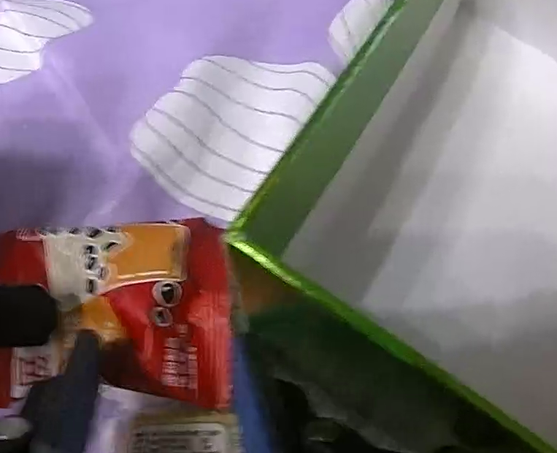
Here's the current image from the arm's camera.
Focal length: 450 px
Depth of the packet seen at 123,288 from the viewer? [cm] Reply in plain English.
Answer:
About 12.0 cm from the camera.
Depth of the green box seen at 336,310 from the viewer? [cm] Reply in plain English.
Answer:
The depth is 6.8 cm.
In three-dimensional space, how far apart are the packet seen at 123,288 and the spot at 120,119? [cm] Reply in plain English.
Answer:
The distance is about 7.8 cm.
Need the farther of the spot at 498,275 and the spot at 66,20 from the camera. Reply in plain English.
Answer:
Probably the spot at 66,20.
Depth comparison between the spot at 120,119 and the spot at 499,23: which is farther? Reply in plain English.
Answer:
Probably the spot at 499,23.
